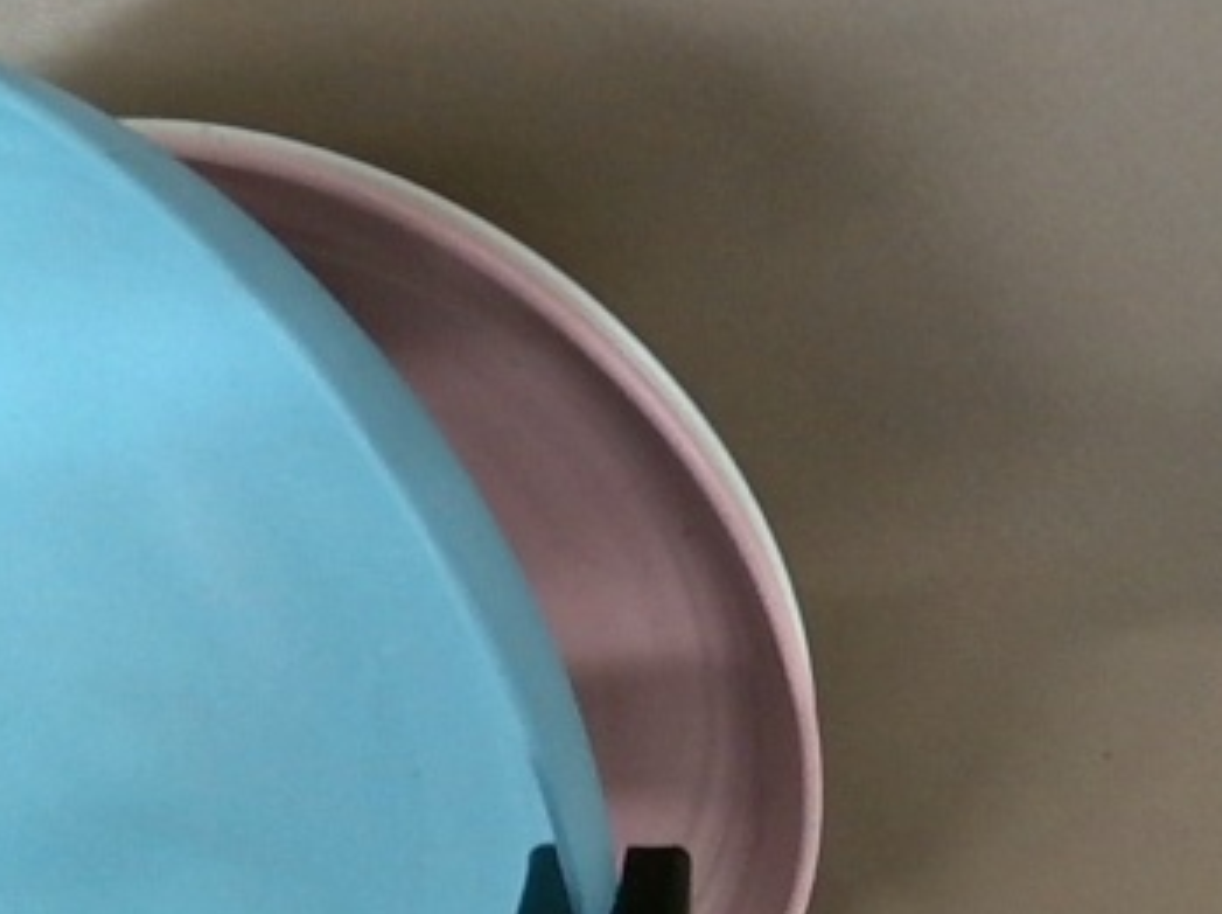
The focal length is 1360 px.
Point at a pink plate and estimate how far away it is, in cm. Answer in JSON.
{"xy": [688, 590], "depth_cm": 22.0}
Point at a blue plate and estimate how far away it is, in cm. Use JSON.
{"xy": [33, 628], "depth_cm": 18.9}
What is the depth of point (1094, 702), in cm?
23.4
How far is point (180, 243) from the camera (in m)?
0.151
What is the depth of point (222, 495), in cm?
16.7
